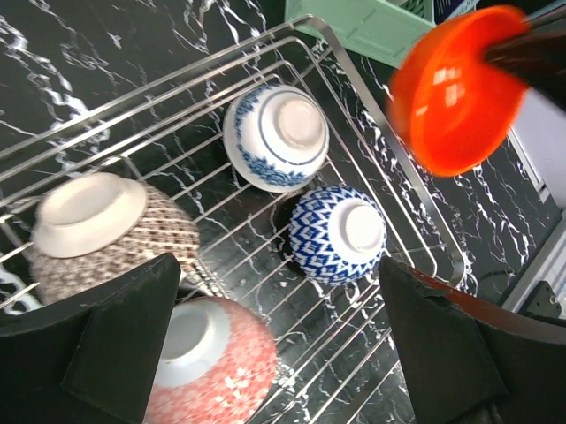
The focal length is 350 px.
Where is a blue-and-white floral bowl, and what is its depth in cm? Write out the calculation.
Pixel: (276, 127)
Endpoints: (276, 85), (276, 192)
Apparent span = 192 − 85 = 107 px
Actual span ≈ 10.7 cm
Distance from the camera = focal length × actual span / apparent span = 350 × 10.7 / 107 = 35.0 cm
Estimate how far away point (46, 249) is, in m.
0.205
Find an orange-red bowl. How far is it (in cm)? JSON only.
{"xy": [455, 106], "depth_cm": 27.2}
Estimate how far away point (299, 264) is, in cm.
37.6
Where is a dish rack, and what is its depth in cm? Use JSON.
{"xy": [156, 136], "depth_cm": 35.4}
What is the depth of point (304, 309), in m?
0.402
